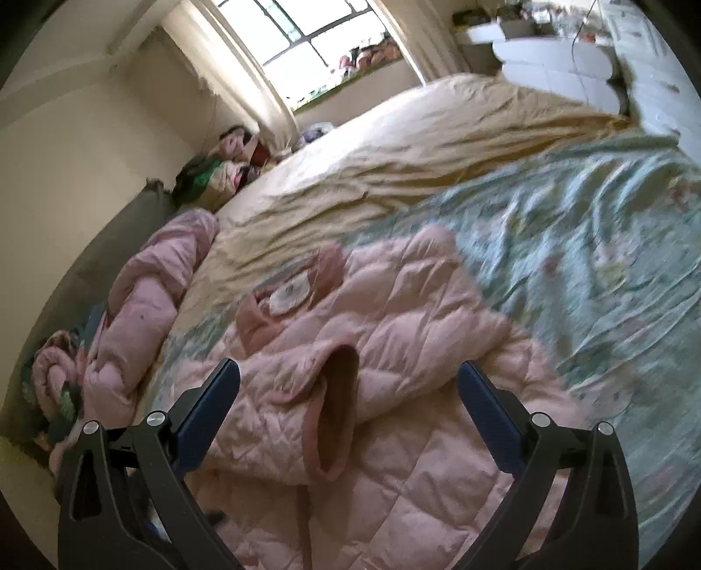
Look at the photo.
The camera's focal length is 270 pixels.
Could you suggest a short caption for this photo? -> A gripper reaches toward a quilted pink jacket on a bed.
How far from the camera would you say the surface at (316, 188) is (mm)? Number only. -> 807
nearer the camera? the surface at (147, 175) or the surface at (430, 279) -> surface at (430, 279)
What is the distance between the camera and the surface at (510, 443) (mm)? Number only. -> 62
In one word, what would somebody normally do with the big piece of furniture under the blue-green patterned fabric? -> Sleeping
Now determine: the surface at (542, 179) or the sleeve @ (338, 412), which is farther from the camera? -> surface at (542, 179)
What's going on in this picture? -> Two dark gripper fingers are held over a padded pink garment with a folded sleeve, lying on a bed in a room with a bright window, cream curtains and heaps of fabric.
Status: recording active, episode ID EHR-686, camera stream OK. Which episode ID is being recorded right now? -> EHR-686
